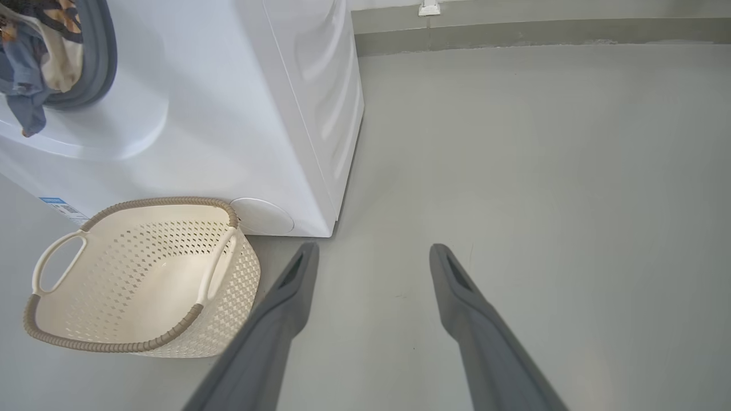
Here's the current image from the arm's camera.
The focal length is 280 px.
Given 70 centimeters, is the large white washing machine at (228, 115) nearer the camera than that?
Yes.

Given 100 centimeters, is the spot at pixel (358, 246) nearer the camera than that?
Yes.

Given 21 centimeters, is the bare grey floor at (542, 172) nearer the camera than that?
No.

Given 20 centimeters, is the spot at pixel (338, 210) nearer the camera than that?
No.

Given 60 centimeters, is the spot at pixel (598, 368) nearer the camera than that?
Yes.

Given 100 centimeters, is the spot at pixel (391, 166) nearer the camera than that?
Yes.

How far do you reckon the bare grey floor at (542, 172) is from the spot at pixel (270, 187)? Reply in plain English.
Roughly 46.8 centimeters in a straight line.

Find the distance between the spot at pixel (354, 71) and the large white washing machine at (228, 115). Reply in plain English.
~36.0 centimeters

